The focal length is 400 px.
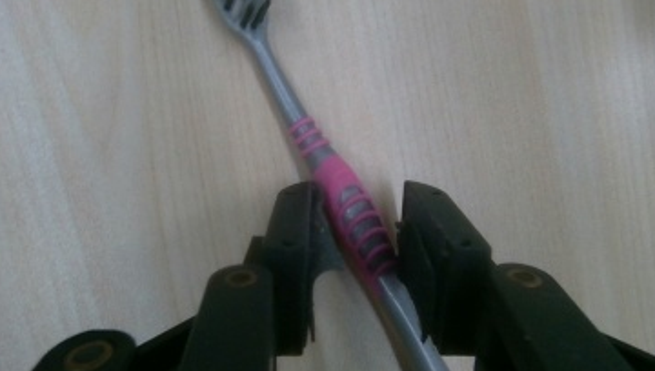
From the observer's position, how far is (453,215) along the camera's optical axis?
79 mm

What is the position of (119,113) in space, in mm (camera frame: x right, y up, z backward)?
(-58, 20, -109)

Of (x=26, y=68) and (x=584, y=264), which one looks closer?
(x=26, y=68)

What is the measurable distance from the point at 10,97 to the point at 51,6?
0.027m

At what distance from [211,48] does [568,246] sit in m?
0.126

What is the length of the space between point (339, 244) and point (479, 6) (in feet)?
0.281

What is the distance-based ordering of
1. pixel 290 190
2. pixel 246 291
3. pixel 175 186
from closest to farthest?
1. pixel 246 291
2. pixel 290 190
3. pixel 175 186

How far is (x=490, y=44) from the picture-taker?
123 mm

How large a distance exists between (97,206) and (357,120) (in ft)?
0.256

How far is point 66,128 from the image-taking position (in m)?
0.108

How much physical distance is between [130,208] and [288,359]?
6.3 centimetres

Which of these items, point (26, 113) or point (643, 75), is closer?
point (26, 113)

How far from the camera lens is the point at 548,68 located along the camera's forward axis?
0.125 m

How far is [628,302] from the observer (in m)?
0.130

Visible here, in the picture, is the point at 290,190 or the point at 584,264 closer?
the point at 290,190

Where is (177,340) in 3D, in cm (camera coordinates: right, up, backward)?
(-2.4, -2.5, -6.3)

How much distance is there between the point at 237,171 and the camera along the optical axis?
11.4cm

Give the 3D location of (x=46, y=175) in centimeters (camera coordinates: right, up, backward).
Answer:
(-7.8, 0.3, -10.7)

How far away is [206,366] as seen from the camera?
49mm

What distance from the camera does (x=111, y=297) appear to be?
11.0 cm

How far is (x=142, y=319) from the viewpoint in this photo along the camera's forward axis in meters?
0.111

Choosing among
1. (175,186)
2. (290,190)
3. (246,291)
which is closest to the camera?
(246,291)
